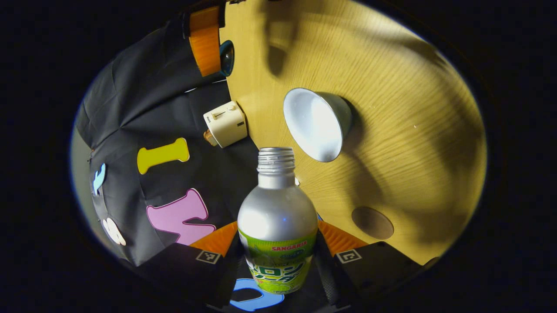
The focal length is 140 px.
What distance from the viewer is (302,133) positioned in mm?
150

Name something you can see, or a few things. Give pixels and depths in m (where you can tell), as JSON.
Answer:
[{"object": "water bottle", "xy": [277, 225]}, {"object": "teacup", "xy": [317, 124], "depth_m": 0.134}, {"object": "bench", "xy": [413, 108]}]

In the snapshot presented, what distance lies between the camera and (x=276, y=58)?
6.67 inches

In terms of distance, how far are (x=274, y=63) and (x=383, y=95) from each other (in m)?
0.184

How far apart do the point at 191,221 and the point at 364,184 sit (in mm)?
560

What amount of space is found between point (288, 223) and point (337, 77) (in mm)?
159

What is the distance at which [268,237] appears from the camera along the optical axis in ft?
0.246

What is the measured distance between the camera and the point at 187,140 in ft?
1.995

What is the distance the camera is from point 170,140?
0.578 meters

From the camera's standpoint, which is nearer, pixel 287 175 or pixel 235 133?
pixel 287 175

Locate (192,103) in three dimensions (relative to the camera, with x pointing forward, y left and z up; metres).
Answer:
(0.602, 0.470, 0.347)

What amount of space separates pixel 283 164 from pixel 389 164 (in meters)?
0.122

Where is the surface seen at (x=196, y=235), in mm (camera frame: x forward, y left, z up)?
(380, 302, -325)

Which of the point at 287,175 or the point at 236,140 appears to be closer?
the point at 287,175

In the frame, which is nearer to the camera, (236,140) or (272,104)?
(272,104)

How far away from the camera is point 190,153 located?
574mm

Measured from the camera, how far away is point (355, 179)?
7.30 inches

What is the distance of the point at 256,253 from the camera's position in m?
0.078
